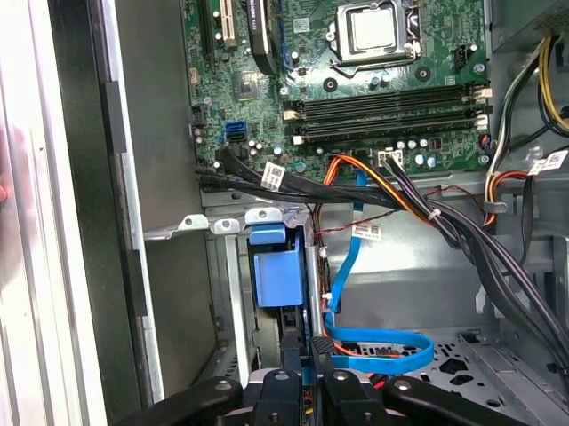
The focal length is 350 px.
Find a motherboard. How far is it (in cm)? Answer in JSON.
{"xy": [299, 83], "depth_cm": 29.9}
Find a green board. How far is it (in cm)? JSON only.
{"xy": [451, 22], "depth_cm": 28.3}
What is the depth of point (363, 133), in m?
0.28
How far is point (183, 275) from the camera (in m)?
0.27
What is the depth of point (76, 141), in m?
0.16
